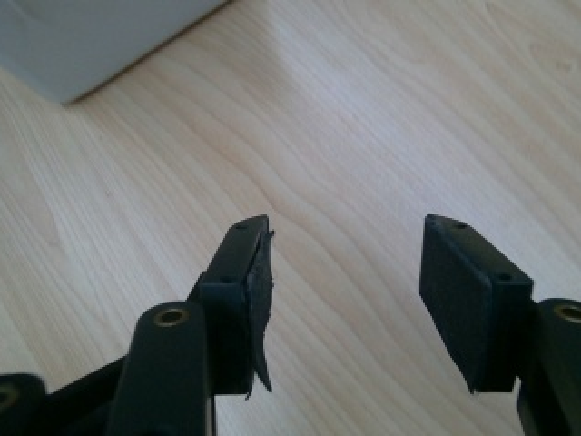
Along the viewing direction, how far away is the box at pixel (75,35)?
Approx. 8.4 inches
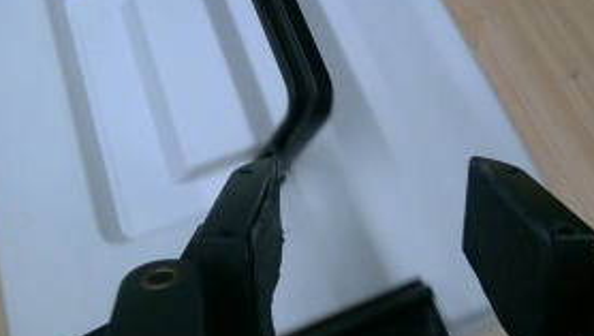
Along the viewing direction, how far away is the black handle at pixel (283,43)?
Approx. 5.3 inches
